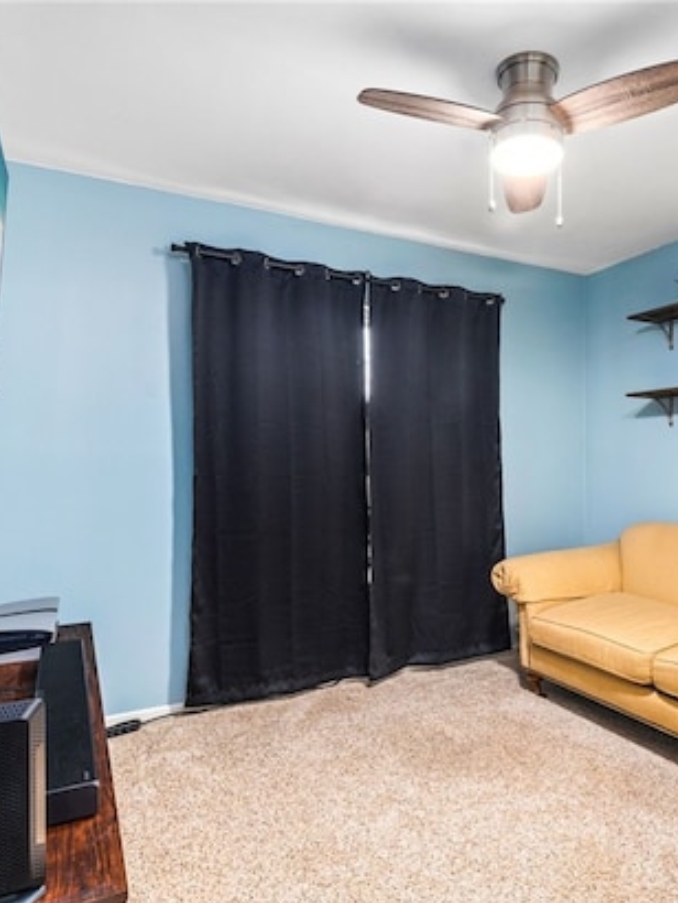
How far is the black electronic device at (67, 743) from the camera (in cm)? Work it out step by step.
Edges: (61, 637), (75, 821)
Physical size: about 33.2 cm
Size in the image = sqrt((75 - 61)^2 + (821 - 637)^2) = 185 px
Focal length: about 630 px
Depth = focal length * physical size / size in the image = 630 * 33.2 / 185 = 113.1 cm
